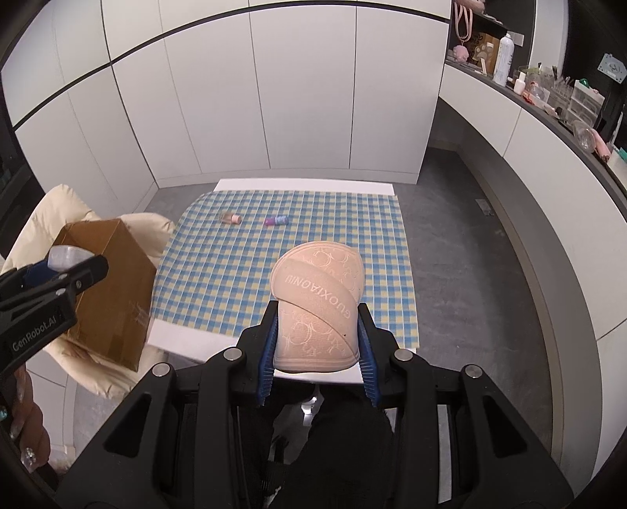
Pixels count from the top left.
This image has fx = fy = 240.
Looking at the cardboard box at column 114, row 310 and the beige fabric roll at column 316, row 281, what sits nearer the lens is the beige fabric roll.
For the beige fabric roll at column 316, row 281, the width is 3.4cm.
